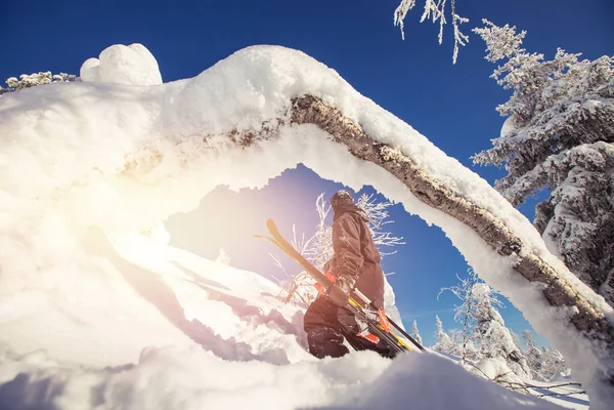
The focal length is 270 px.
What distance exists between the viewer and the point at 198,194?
2.56 m

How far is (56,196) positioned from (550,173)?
10.0 metres

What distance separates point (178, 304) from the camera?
10.3 ft

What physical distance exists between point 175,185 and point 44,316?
119cm

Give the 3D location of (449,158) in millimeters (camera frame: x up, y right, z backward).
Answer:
(380, 1164, -2205)

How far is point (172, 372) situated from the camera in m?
1.08

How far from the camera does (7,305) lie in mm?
1649

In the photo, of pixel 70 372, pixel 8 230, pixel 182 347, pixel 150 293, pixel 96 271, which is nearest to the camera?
pixel 70 372

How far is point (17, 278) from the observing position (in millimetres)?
1816

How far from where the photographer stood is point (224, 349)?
274 centimetres

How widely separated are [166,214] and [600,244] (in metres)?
9.25

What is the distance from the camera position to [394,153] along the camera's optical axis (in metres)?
2.03

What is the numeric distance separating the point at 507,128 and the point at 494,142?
1.80m

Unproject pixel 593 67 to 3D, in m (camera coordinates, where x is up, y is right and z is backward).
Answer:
(3.79, 7.87, -7.45)

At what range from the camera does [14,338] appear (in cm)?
139

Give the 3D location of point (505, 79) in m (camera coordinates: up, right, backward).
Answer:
(4.49, 7.10, -9.70)

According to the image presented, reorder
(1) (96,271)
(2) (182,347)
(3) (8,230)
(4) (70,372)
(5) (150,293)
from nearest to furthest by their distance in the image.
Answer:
(4) (70,372) < (2) (182,347) < (3) (8,230) < (1) (96,271) < (5) (150,293)

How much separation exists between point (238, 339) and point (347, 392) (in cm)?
250

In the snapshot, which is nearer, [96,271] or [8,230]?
[8,230]

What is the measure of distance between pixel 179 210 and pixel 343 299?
1.98 m

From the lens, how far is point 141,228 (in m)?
2.94

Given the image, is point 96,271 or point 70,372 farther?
point 96,271

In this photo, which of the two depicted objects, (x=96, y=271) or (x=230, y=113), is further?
(x=96, y=271)
